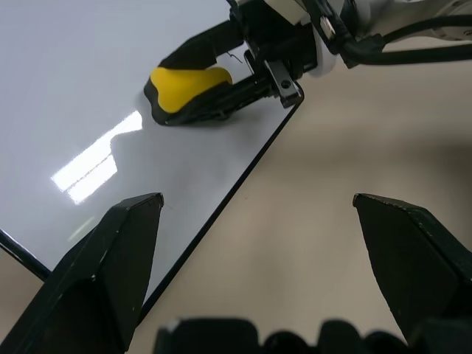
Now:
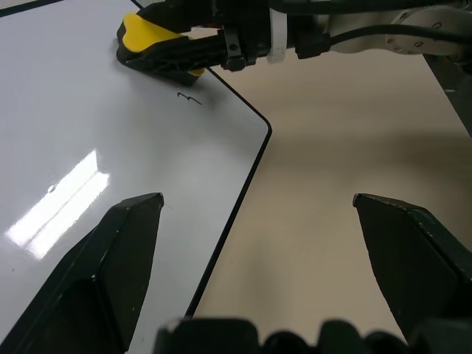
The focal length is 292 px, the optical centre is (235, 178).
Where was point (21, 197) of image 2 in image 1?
[90, 110]
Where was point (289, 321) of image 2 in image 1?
[288, 252]
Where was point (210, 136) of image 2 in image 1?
hidden
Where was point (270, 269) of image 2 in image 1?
[280, 211]
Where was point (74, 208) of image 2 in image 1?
[128, 127]
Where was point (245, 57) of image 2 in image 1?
moved
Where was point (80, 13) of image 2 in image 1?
out of view
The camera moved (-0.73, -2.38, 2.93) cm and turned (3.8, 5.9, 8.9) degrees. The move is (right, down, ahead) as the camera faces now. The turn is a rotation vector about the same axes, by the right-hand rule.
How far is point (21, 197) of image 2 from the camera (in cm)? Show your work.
In image 1: (90, 110)
Lens distortion: small
Corrected for the turn = (90, 110) rotated by (-3.8, -5.9, -8.9) degrees = (44, 153)
Disparity in y = 153 - 197 = -44 px
Pixels from centre = 153 - 178 = -25 px
Depth = (focal length × move down - pixels from centre × move ahead) / disparity = (292 × (-2.38) - (-25) × 2.93) / (-44) = (-694.96 - (-73.25)) / (-44) = -621.71 / (-44) = 14.1 cm
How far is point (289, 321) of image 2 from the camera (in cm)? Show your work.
In image 1: (288, 252)
Lens distortion: small
Corrected for the turn = (288, 252) rotated by (-3.8, -5.9, -8.9) degrees = (270, 265)
Disparity in y = 265 - 321 = -56 px
Pixels from centre = 265 - 178 = 87 px
Depth = (focal length × move down - pixels from centre × move ahead) / disparity = (292 × (-2.38) - 87 × 2.93) / (-56) = (-694.96 - 254.91) / (-56) = -949.87 / (-56) = 17.0 cm
